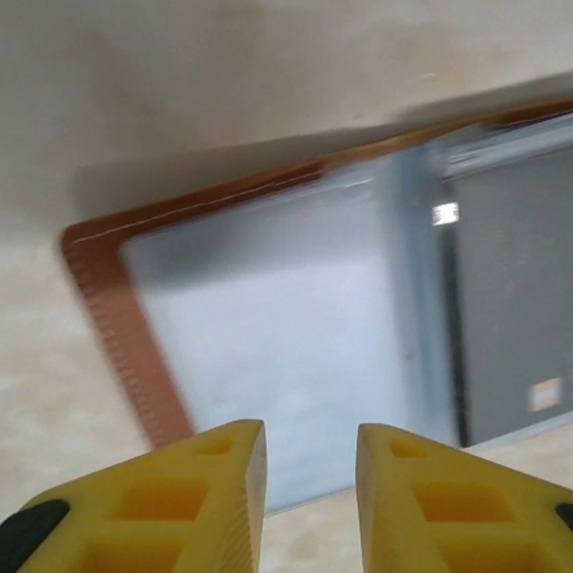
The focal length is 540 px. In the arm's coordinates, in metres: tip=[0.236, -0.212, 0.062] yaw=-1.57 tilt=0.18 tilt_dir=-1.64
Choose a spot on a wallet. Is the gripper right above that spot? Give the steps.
Wallet: pixel (478, 281)
Spot straight below the gripper: (282, 320)
Error right in the picture ≈ 0.048 m
Error up in the picture ≈ 0.008 m
Picture right, in the arm's axes = (cos(yaw), sin(yaw)) = (cos(-1.57), sin(-1.57)) = (0.001, -1.000)
Picture up, in the arm's axes = (-sin(yaw), cos(yaw)) = (1.000, 0.001)
Move = error right · picture right + error up · picture up = 0.048 · (0.001, -1.000) + 0.008 · (1.000, 0.001) = (0.008, -0.048) m
New position = tip + move = (0.236, -0.212) + (0.008, -0.048) = (0.244, -0.260) m
Distance to move = √(0.008² + (-0.048)²) = 0.049 m
Lined up (within 0.02 m)? 0.049 ≥ 0.02, so no
